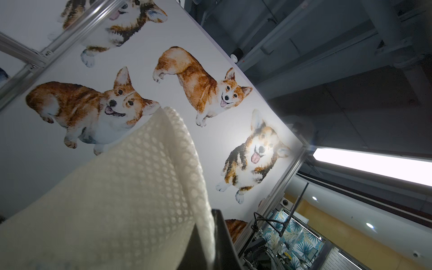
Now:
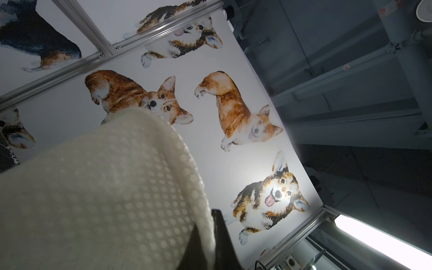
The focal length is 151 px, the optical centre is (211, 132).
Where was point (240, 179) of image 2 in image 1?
[223, 148]
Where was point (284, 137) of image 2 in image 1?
[256, 95]
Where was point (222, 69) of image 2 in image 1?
[175, 44]
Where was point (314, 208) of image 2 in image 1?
[296, 150]
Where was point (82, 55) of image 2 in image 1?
[9, 74]
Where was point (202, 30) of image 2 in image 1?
[139, 6]
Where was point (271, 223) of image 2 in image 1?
[261, 176]
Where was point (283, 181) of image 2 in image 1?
[263, 137]
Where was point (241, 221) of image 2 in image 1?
[234, 184]
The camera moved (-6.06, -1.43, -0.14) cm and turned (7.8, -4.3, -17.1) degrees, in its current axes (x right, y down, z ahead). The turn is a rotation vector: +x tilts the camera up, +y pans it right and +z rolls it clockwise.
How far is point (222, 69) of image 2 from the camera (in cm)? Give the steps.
Same point in image 1: (175, 44)
Lens distortion: small, but non-square pixels can throw off triangulation
Depth ≈ 71.1 cm
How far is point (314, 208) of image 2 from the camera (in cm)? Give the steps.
Same point in image 1: (296, 150)
Lens distortion: small, but non-square pixels can throw off triangulation
Depth ≈ 71.6 cm
